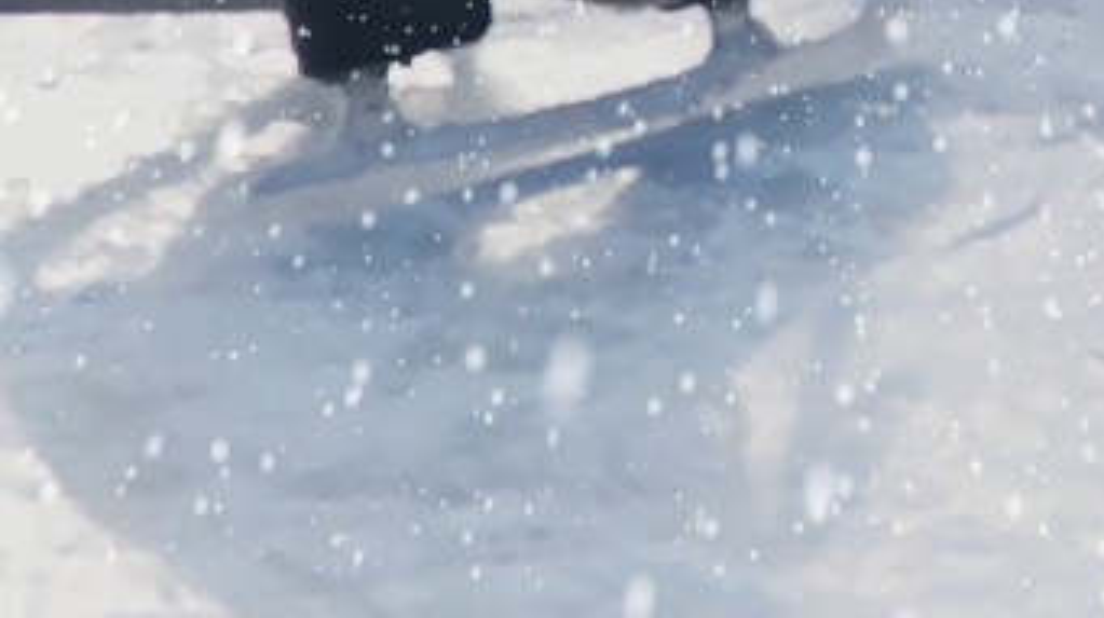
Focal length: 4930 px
The camera is separated from the skate blade seen at (590, 124) by 2.0 m.
